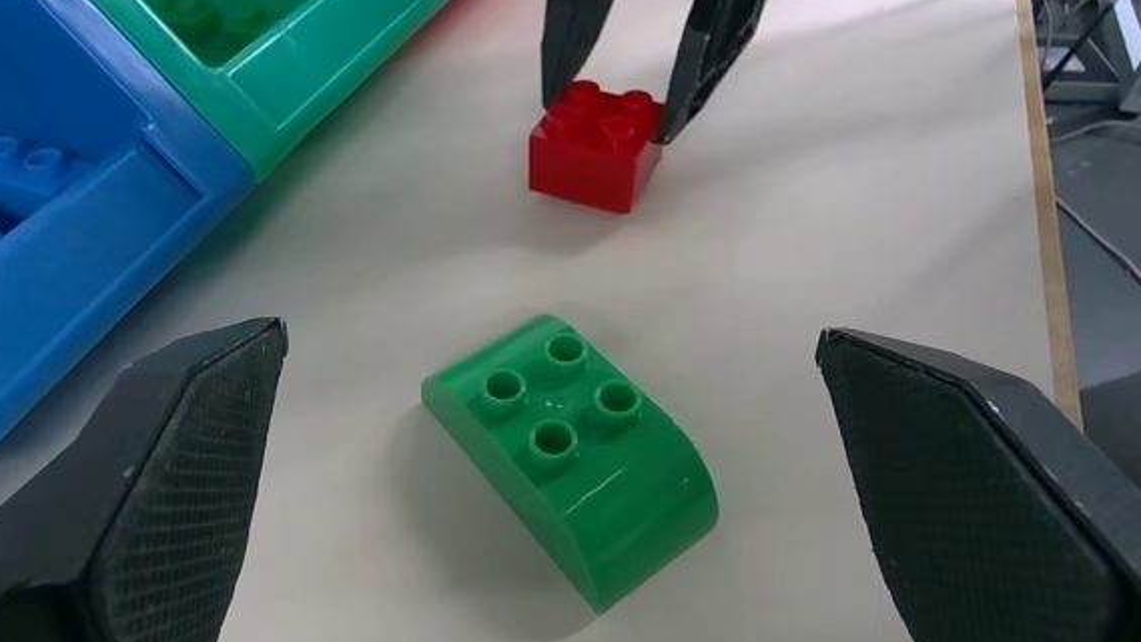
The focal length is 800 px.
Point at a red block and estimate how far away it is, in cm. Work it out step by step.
Pixel: (594, 153)
Edge pixels: (580, 203), (608, 92)
Size in the image = sqrt((608 - 580)^2 + (203 - 92)^2) = 114 px
Real size ≈ 3.4 cm
Distance from the camera = focal length * real size / size in the image = 800 * 3.4 / 114 = 23.9 cm
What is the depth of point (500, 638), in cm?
14.5
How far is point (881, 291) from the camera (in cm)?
19.7
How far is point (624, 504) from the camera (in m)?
0.141
